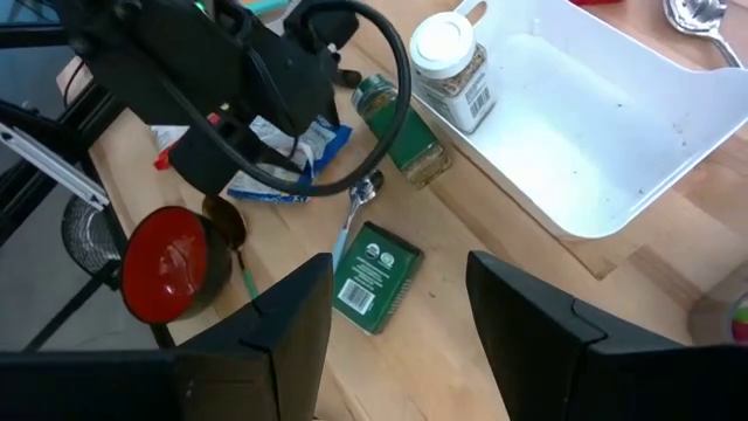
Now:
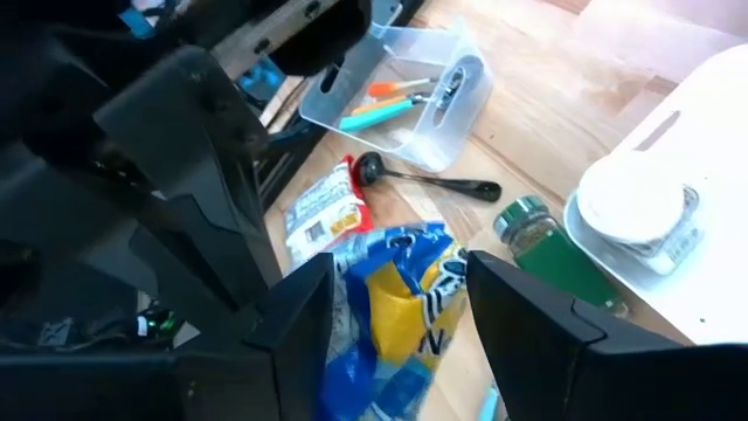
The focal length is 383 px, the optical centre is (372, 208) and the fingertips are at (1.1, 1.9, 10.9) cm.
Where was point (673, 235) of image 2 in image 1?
[470, 80]
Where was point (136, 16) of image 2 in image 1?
out of view
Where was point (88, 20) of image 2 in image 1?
out of view
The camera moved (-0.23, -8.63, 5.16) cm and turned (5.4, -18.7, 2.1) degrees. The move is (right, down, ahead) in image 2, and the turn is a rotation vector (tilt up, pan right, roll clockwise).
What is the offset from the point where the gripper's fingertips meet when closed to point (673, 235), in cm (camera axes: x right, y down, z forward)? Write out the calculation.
In image 1: (470, 80)
Lens distortion: small
Without the rotation = (470, 80) rotated by (-5.4, 18.7, -2.1) degrees = (611, 97)
Shift in y = 97 − 235 = -138 px
Pixels from centre = 97 − 208 = -111 px
Depth = (focal length × move down − pixels from centre × move ahead) / shift = (383 × (-8.63) − (-111) × 5.16) / (-138) = (-3305.29 − (-572.76)) / (-138) = -2732.53 / (-138) = 19.8 cm
Right of the camera ≈ 15.8 cm
Down from the camera ≈ 1.4 cm
Offset = (right, down, depth) − fingertips = (15.8, 1.4, 19.8) − (1.1, 1.9, 10.9) = (14.7, -0.5, 8.9) cm
If I closed now, would that point be between the fingertips? no
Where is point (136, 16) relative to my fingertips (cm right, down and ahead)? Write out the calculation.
In image 1: out of view, so can't triangulate
Depth ≈ 10.6 cm
Right of the camera = (x − centre x) × depth / focal length = (136 − 372) × 10.6 / 383 = -6.5 cm
Down from the camera = (y − centre y) × depth / focal length = (16 − 208) × 10.6 / 383 = -5.3 cm
Offset = (right, down, depth) − fingertips = (-6.5, -5.3, 10.6) − (1.1, 1.9, 10.9) = (-7.6, -7.2, -0.3) cm
If I closed now, would that point be between the fingertips? no
